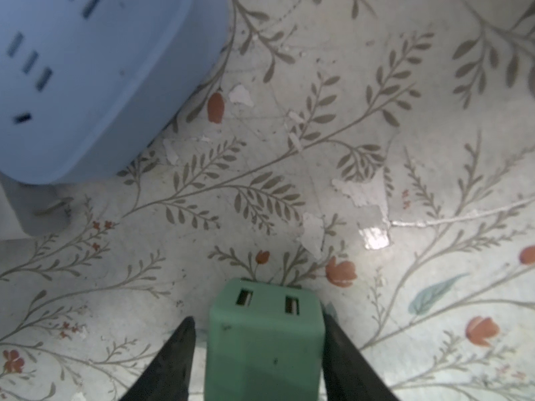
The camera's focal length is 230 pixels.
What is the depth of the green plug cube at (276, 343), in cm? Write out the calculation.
Real size: about 3.9 cm
Edges: (208, 338), (323, 347)
Size in pixels = sqrt((323 - 208)^2 + (347 - 338)^2) = 115 px
Distance = focal length * real size / size in pixels = 230 * 3.9 / 115 = 7.8 cm
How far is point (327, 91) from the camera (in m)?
0.083
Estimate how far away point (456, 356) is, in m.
0.091
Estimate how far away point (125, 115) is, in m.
0.070
